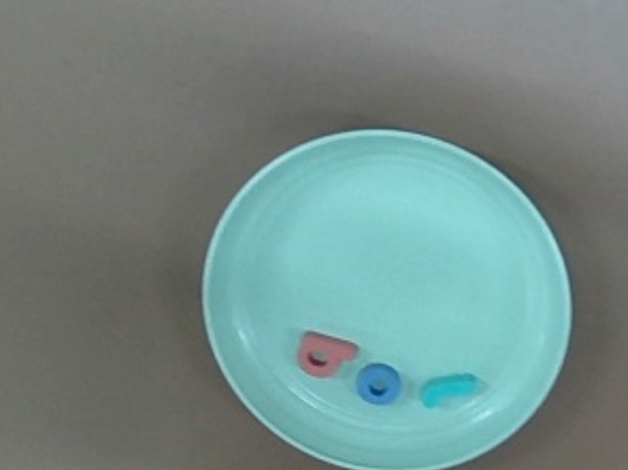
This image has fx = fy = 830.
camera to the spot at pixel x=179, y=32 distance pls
17.6 in
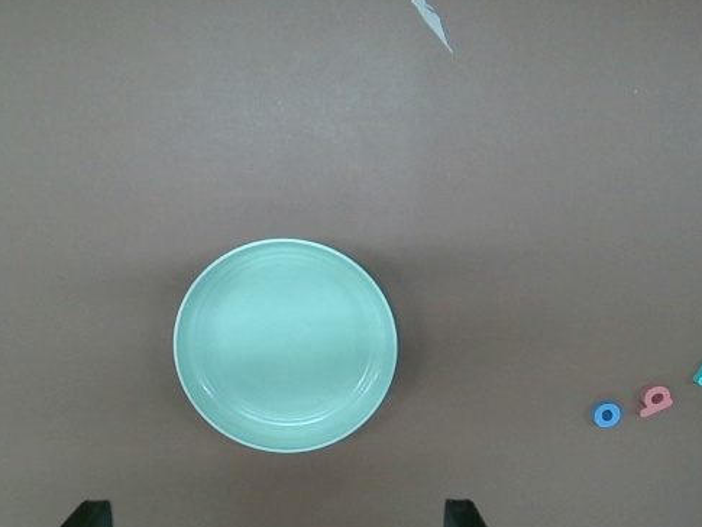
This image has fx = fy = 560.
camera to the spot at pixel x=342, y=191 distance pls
19.5 in
